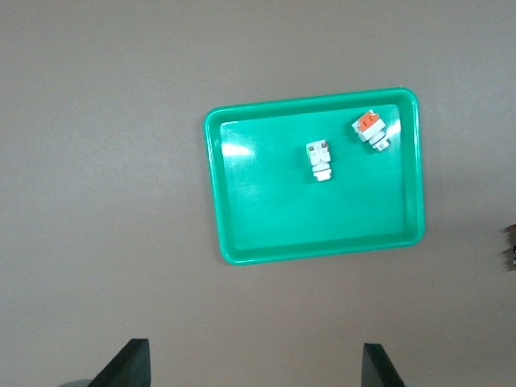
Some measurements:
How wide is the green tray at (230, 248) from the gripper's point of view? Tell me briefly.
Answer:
About 0.34 meters across.
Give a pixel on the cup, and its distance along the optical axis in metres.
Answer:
I can't see the cup here.
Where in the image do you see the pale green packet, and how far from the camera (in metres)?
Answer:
This image doesn't seem to have a pale green packet in it.
